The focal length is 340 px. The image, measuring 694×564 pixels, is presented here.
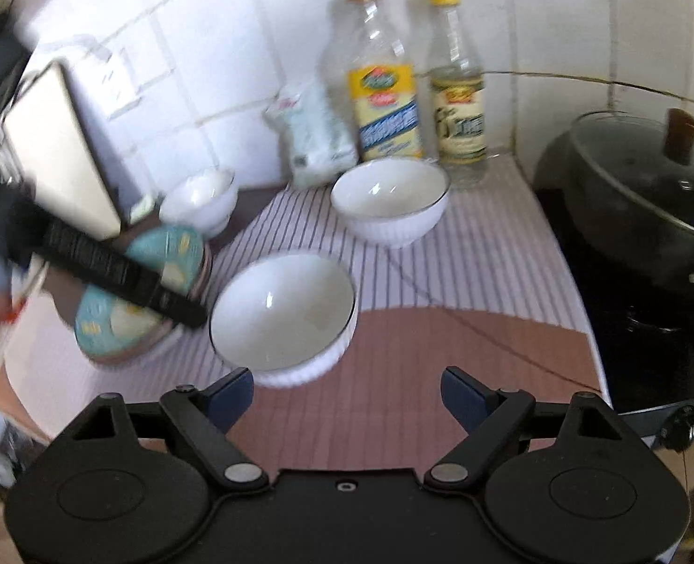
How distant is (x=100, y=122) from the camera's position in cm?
42.6

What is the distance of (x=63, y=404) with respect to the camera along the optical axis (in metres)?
0.264

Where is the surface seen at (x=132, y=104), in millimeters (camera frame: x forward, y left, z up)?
(409, 331, 278)

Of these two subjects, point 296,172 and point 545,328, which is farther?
point 296,172

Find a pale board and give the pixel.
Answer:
[56,157]

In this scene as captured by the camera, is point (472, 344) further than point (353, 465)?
Yes

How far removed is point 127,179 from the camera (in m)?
0.510

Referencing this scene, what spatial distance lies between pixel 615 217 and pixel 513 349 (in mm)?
151

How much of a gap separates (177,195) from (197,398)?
43.6 centimetres

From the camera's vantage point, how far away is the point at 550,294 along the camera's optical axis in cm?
26.1

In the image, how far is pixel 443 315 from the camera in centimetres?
27.1

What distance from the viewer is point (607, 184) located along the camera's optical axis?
0.736 ft

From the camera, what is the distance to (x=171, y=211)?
1.409ft

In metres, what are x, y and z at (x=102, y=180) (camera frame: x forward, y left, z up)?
(0.463, 0.413, 0.176)

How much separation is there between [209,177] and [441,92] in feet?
1.067

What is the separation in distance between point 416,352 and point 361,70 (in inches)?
11.26

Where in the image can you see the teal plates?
(141, 325)

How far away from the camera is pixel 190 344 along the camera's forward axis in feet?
0.978
